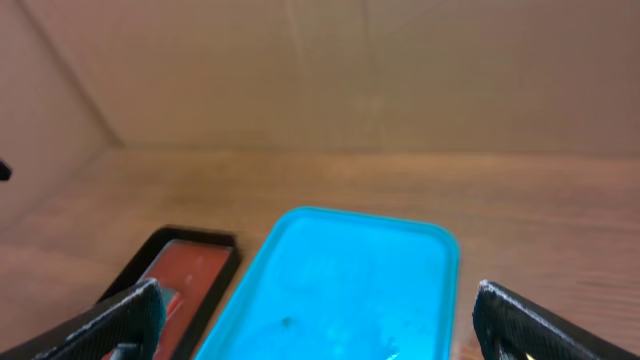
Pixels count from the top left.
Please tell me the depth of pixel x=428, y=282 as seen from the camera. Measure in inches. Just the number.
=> 17.5
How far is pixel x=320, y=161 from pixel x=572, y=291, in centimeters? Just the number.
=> 48.6
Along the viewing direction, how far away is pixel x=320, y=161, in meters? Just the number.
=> 0.727
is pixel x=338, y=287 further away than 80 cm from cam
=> No.
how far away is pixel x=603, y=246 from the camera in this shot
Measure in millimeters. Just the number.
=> 433
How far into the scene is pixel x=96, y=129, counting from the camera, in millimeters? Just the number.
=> 997
